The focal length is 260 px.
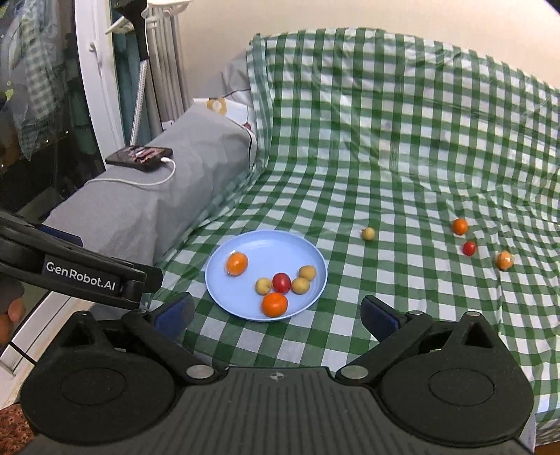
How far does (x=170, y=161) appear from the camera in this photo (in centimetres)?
43.0

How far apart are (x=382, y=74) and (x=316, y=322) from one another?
0.649 m

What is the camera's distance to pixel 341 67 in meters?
0.613

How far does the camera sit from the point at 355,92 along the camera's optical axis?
634mm

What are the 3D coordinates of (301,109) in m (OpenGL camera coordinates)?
(0.066, 0.360, -0.693)

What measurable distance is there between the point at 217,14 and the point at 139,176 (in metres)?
0.849

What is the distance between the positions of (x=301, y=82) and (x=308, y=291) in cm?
58.8

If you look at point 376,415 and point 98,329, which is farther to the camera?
point 98,329

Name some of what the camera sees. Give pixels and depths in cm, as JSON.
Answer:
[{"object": "yellow fruit", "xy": [367, 232], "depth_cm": 49.7}, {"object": "grey cushion", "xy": [147, 196], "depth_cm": 40.3}, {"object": "blue plate", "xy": [266, 245], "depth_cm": 48.1}, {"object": "phone", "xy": [140, 157], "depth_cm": 44.1}]

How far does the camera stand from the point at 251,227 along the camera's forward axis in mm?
509

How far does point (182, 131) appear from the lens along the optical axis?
55.7 cm

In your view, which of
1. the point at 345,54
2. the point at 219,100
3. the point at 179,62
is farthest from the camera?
the point at 179,62

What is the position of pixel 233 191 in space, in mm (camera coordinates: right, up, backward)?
(-108, 104, -615)

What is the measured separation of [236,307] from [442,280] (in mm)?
361

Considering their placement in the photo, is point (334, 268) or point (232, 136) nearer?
point (334, 268)

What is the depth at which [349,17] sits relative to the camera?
621 mm

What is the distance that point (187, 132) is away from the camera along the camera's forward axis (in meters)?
0.554

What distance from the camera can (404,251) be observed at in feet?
1.534
